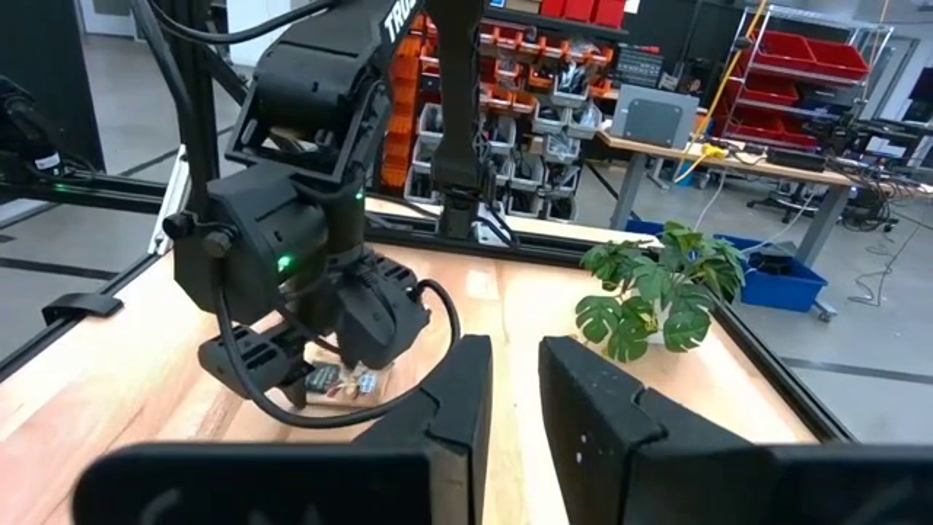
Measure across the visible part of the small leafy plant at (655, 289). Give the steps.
Real size ≈ 19.3 cm
Edges: (577, 303), (744, 275)
Apparent size = √((744 − 577)² + (303 − 275)²) = 169 px
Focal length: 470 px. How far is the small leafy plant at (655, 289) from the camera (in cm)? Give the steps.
Depth = focal length × real size ÷ apparent size = 470 × 19.3 ÷ 169 = 53.7 cm
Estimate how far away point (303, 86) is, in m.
0.27
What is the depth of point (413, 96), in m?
2.42
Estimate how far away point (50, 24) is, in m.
2.28
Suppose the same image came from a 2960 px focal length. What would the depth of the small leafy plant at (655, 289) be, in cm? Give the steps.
Depth = focal length × real size ÷ apparent size = 2960 × 19.3 ÷ 169 = 338.0 cm
